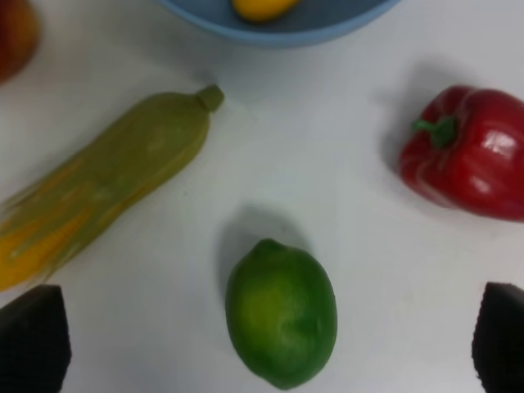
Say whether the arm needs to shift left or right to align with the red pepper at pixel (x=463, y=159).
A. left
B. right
B. right
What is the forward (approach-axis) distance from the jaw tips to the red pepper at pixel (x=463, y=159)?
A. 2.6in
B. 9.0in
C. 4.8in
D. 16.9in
C. 4.8in
